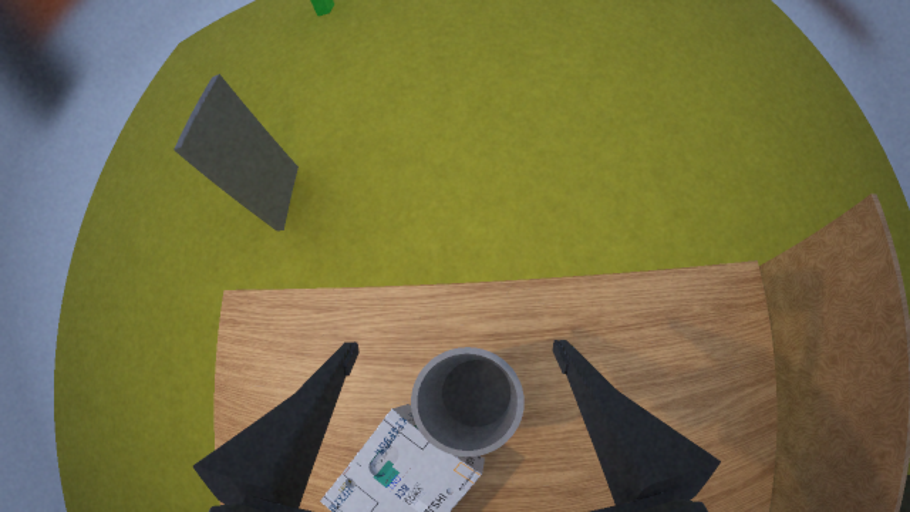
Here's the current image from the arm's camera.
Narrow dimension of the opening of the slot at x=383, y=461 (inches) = 0.7
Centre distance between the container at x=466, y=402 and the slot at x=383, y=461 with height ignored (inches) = 3.8
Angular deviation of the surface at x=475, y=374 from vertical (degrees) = 90
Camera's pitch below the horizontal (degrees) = 69
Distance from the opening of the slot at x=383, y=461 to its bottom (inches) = 0.3
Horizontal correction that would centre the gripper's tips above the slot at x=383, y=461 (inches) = 4.7
